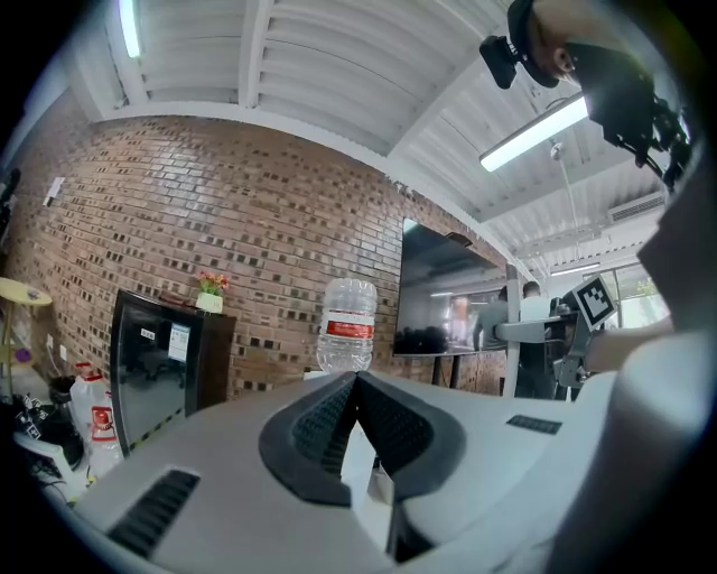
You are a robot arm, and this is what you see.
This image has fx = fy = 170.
**Which lies at the greater depth: the surface at 373,211 or the surface at 484,230?**
surface at 484,230

**The surface at 437,366 or the surface at 231,383, which one's closer?**
surface at 231,383

**How much more distant from the viewpoint is the surface at 375,164 than the surface at 306,283? I need it in m.**
0.44

**How far into the scene is the surface at 365,130, counting from the camera? I need it in m.**
1.40

**So how far is the surface at 437,366 from the surface at 484,230? I need it in m.**
2.41

